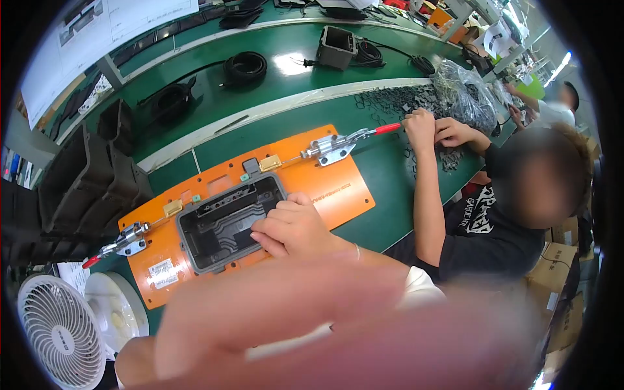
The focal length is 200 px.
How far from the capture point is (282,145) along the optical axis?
329mm

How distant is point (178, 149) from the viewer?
0.38 metres

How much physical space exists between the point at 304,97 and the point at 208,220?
37.6 centimetres

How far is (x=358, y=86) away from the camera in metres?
0.49

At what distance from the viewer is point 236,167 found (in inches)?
11.61

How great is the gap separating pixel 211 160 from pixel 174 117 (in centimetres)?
16.6

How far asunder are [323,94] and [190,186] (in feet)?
1.33

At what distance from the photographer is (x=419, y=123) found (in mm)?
383

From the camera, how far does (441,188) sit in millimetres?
501

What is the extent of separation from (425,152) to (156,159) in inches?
24.86

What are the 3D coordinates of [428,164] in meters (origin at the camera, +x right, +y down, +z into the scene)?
(0.297, -0.097, 0.394)

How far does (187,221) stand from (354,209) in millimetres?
284

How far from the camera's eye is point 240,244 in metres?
0.33

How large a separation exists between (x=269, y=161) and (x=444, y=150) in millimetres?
572

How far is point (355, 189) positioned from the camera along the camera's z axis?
34.9 centimetres

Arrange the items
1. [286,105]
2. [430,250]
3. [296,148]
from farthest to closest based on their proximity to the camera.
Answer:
[286,105] → [430,250] → [296,148]

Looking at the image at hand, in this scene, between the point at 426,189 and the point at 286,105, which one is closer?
the point at 426,189

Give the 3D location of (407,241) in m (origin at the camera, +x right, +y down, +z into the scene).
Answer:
(0.388, 0.130, 0.650)

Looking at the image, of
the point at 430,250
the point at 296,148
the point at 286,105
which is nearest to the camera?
the point at 296,148

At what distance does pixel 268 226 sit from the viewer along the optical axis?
0.25m

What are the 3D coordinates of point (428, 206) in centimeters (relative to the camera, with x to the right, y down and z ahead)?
(29.7, 0.1, 40.1)
